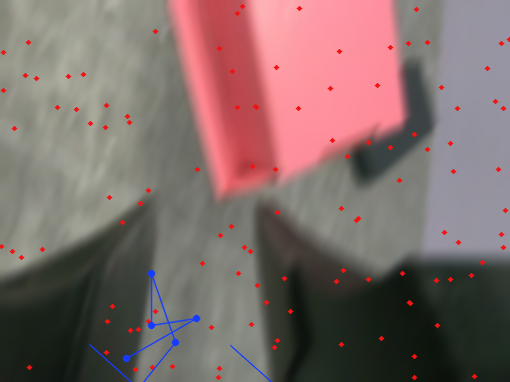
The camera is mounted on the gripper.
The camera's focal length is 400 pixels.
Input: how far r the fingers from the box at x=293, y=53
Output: 6.5 centimeters
